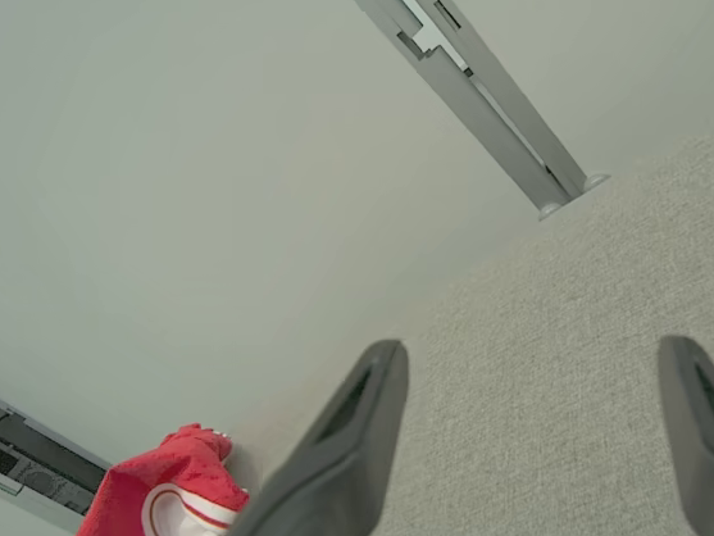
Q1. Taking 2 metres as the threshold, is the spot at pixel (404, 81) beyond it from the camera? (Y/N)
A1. N.

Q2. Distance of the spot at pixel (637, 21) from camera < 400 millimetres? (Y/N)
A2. N.

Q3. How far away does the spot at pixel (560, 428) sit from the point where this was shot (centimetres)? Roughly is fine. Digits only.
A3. 27

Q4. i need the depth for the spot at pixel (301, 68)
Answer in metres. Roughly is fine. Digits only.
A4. 0.77

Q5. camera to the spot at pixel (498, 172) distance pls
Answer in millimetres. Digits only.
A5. 777

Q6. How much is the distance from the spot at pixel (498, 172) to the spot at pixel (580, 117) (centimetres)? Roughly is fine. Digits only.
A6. 12

